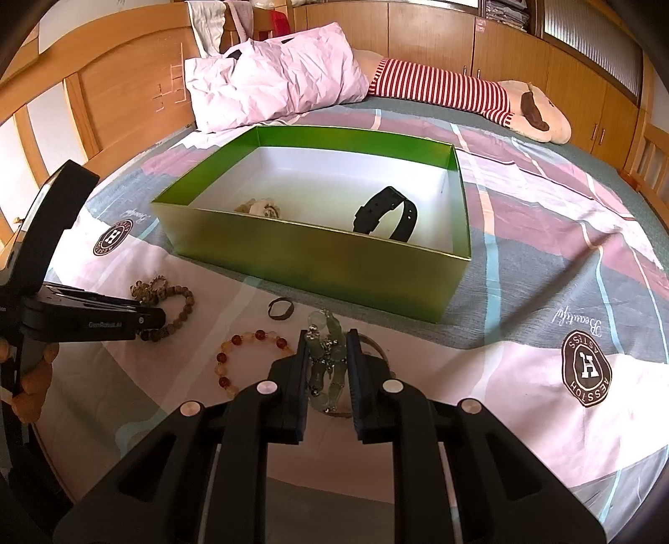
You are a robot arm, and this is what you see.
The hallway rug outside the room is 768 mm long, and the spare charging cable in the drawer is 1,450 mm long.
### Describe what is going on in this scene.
A black gripper is holding a piece of jewelry with green beads above a bed with a pink and grey cover. Bracelets and a ring lie nearby, next to an open green box with a white interior that holds a black watch-like band and another small item. A pillow and a striped plush toy are at the back, near wooden cabinets.

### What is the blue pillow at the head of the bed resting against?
The pillow is pink, not blue.

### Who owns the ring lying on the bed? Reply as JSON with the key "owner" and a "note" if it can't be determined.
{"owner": null, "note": "The photo doesn't show who owns the ring."}

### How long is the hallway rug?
The hallway rug is 768 mm long.

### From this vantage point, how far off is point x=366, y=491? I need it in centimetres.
11

